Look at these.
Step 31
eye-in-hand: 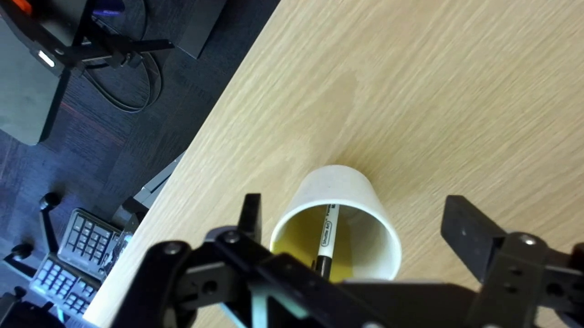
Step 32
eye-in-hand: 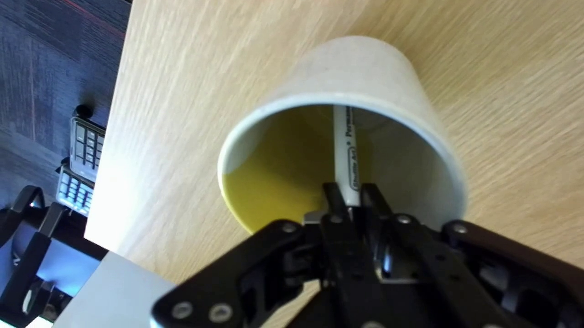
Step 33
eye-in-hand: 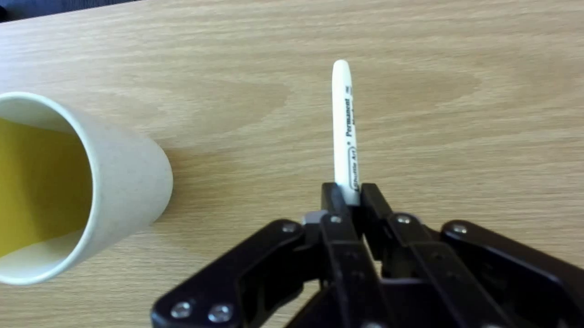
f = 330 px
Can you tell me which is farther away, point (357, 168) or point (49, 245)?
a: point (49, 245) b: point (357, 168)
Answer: a
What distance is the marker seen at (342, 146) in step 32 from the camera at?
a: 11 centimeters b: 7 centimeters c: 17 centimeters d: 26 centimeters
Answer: c
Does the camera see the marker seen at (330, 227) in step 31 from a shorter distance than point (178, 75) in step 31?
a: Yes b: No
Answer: a
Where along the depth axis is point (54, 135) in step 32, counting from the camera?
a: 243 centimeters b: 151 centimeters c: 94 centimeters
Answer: b
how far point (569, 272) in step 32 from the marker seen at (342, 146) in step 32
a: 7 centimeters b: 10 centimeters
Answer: b
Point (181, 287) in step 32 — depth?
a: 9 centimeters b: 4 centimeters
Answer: a
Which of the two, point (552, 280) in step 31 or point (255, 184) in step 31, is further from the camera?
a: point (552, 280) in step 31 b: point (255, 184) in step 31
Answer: b
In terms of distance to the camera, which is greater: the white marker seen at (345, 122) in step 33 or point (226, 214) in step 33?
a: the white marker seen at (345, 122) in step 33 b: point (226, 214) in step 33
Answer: b
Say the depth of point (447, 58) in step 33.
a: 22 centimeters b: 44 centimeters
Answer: a
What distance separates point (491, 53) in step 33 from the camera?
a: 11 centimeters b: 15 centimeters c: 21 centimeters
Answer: c
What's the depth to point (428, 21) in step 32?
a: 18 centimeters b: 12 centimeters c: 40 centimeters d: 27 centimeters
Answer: a
